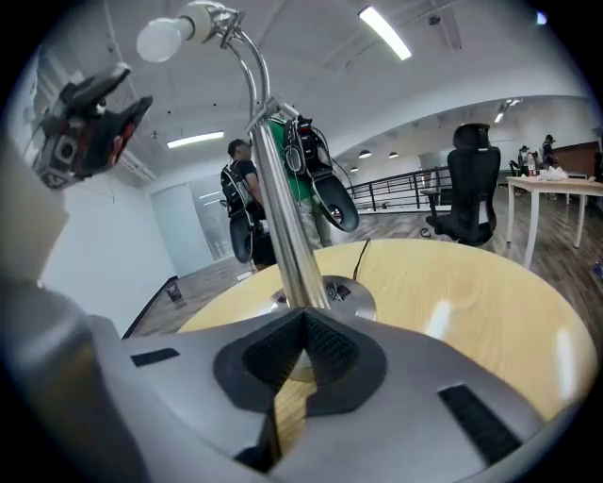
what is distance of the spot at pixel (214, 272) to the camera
297.7cm

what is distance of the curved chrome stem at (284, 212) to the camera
13.0cm

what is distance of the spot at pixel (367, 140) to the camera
321.4cm

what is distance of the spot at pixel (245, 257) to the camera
122.7cm

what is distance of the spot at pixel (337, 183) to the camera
98.6cm

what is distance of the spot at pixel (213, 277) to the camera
263.3cm

